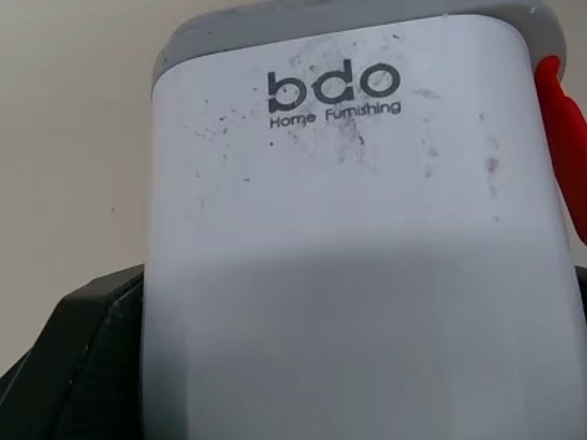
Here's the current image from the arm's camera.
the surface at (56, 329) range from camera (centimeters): 7.3
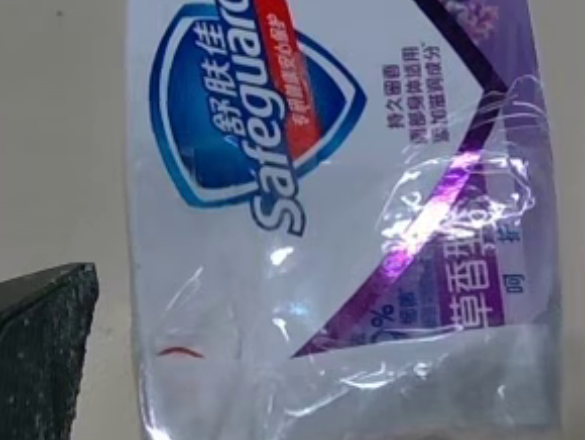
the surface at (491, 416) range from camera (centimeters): 10.0
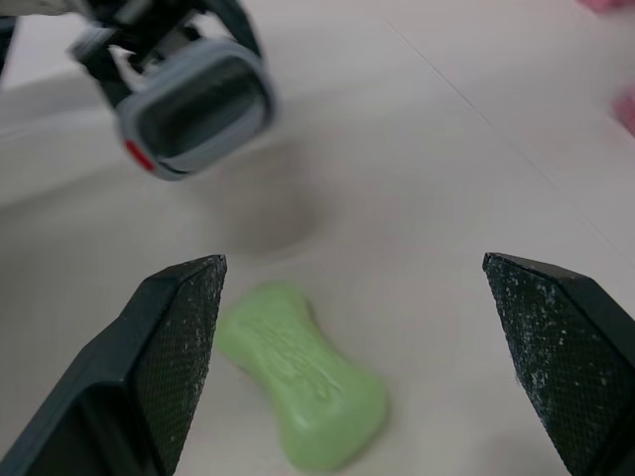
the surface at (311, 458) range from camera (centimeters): 15.2
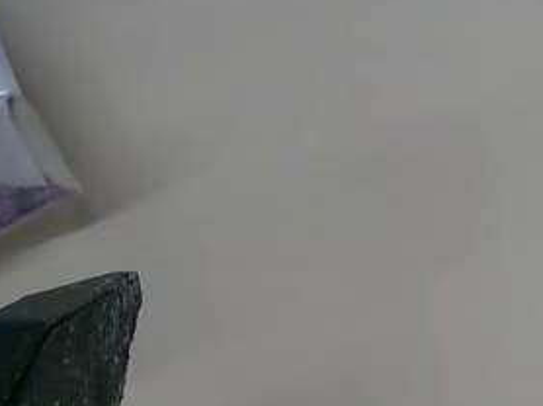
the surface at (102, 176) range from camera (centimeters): 17.5
